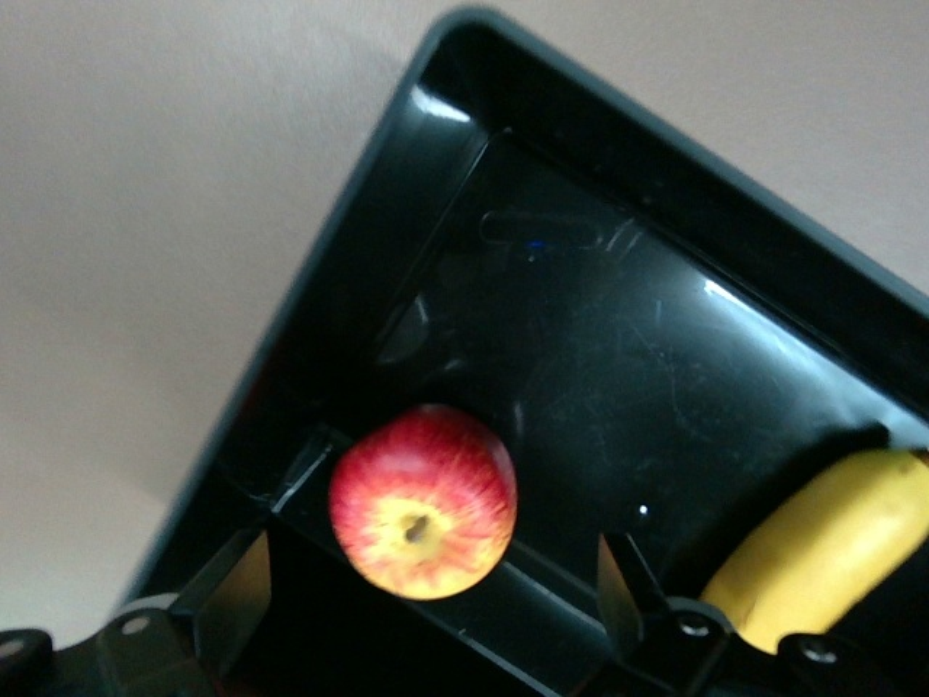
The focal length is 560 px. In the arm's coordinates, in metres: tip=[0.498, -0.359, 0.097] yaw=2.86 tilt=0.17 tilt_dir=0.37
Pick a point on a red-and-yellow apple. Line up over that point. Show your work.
Red-and-yellow apple: at (423, 503)
Spot straight below the gripper: (454, 507)
Gap right in the image ≈ -0.012 m
Gap up in the image ≈ 0.002 m
Image right, in the arm's axes = (cos(yaw), sin(yaw)) = (cos(2.86), sin(2.86)) = (-0.961, 0.278)
Image up, in the arm's axes = (-sin(yaw), cos(yaw)) = (-0.278, -0.961)
Move = gap right × image right + gap up × image up = -0.012 × (-0.961, 0.278) + 0.002 × (-0.278, -0.961) = (0.011, -0.005) m
New position = tip + move = (0.498, -0.359) + (0.011, -0.005) = (0.509, -0.364) m
Distance to move = √(0.011² + (-0.005)²) = 0.012 m
Lined up before the move (within 0.02 m)? 0.012 < 0.02, so yes
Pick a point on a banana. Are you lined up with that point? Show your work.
Banana: at (829, 543)
Spot straight below the gripper: (454, 507)
Gap right in the image ≈ 0.141 m
Gap up in the image ≈ -0.024 m
Image right, in the arm's axes = (cos(yaw), sin(yaw)) = (cos(2.86), sin(2.86)) = (-0.961, 0.278)
Image up, in the arm's axes = (-sin(yaw), cos(yaw)) = (-0.278, -0.961)
Move = gap right × image right + gap up × image up = 0.141 × (-0.961, 0.278) + (-0.024) × (-0.278, -0.961) = (-0.129, 0.062) m
New position = tip + move = (0.498, -0.359) + (-0.129, 0.062) = (0.369, -0.297) m
Distance to move = √((-0.129)² + 0.062²) = 0.143 m
Lined up (within 0.02 m)? 0.143 ≥ 0.02, so no
